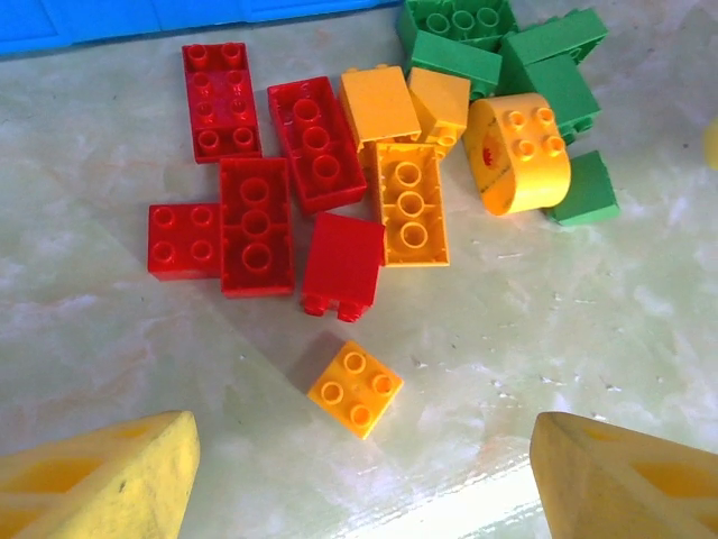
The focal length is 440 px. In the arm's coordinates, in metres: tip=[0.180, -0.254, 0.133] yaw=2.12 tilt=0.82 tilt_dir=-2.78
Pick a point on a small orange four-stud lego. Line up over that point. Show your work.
Small orange four-stud lego: pixel (356, 389)
Spot straight below the gripper: (319, 402)
Gap right in the image ~ 0.016 m
Gap up in the image ~ 0.007 m
Image right, in the arm's axes = (cos(yaw), sin(yaw)) = (cos(2.12), sin(2.12)) = (-0.522, 0.853)
Image up, in the arm's axes = (-sin(yaw), cos(yaw)) = (-0.853, -0.522)
Move = gap right * image right + gap up * image up = 0.016 * (-0.522, 0.853) + 0.007 * (-0.853, -0.522) = (-0.014, 0.010) m
Goal = tip + move = (0.180, -0.254) + (-0.014, 0.010) = (0.166, -0.244) m
Distance to move = sqrt((-0.014)**2 + 0.010**2) = 0.017 m
Lined up already (within 0.02 m)? 0.017 < 0.02, so yes
